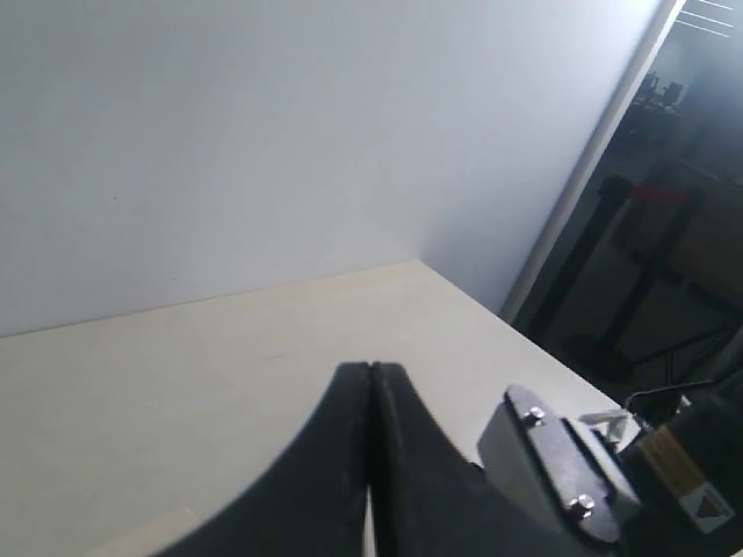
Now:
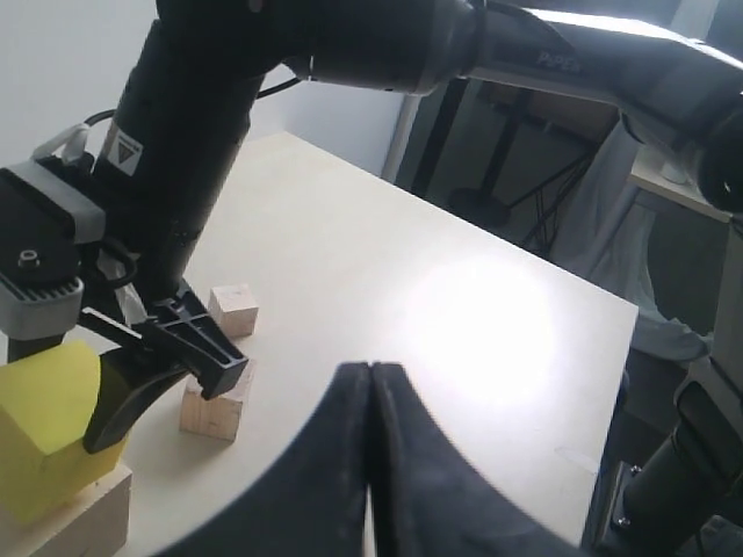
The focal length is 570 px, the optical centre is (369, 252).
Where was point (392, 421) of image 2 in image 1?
on the gripper
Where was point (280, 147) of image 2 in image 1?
[410, 275]
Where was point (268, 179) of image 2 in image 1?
[395, 305]
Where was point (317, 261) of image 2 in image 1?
[429, 399]
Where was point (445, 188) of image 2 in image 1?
[564, 331]
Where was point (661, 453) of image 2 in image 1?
out of view
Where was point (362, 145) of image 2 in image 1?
[487, 281]
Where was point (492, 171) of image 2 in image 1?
[619, 323]
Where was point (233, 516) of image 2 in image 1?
on the gripper
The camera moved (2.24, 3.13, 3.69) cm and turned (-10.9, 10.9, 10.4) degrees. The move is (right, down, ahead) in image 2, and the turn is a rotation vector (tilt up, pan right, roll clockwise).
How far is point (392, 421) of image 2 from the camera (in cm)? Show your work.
Same point in image 1: it moves with the camera, so can't triangulate
Depth ≈ 9.1 cm
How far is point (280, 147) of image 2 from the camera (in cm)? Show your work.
Same point in image 1: (410, 275)
Lens distortion: small
Without the rotation = (410, 275) rotated by (10.9, -10.9, -10.4) degrees = (295, 168)
Parallax in y = 168 − 147 = 21 px
Pixels from centre = 168 − 252 = -84 px
Depth = (focal length × move down − pixels from centre × move ahead) / parallax = (570 × 3.13 − (-84) × 3.69) / 21 = (1784.1 − (-309.96)) / 21 = 2094.06 / 21 = 99.7 cm
